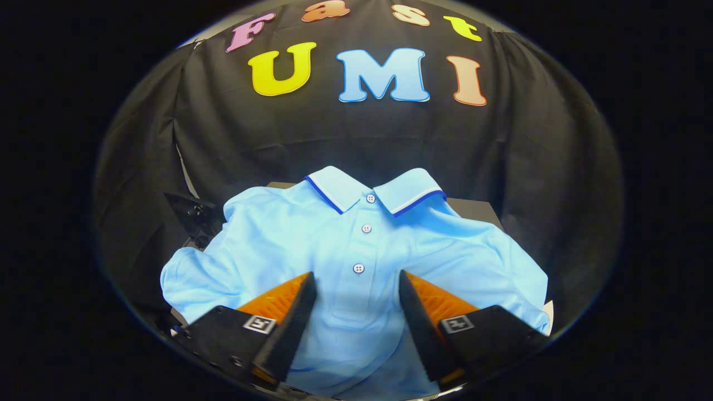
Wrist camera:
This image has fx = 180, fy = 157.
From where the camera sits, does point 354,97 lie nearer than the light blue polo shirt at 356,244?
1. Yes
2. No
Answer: 2
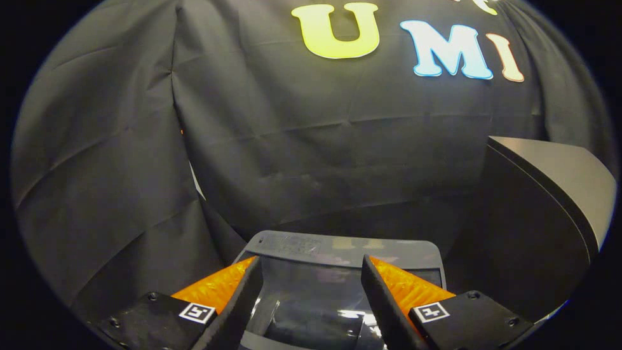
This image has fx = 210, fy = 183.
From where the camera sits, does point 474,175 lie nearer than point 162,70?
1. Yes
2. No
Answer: 2
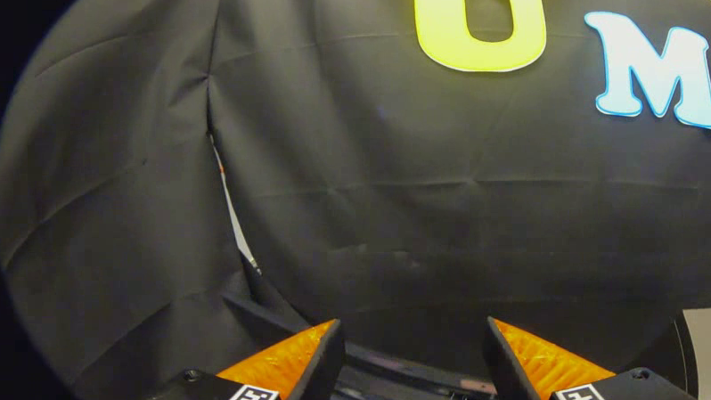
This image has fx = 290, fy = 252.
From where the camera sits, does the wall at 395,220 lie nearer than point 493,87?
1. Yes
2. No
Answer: 2
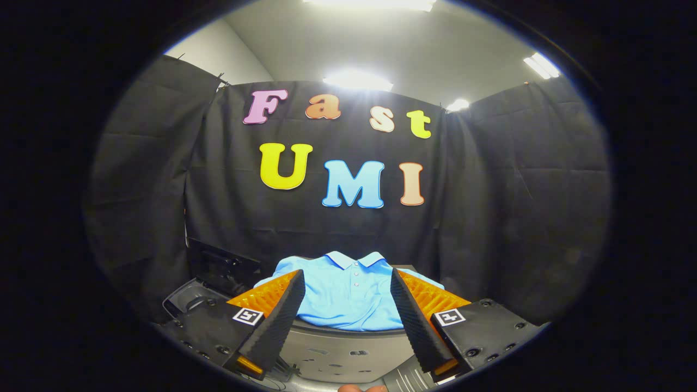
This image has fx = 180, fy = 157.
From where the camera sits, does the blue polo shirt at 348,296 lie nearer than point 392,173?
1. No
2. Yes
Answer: 2
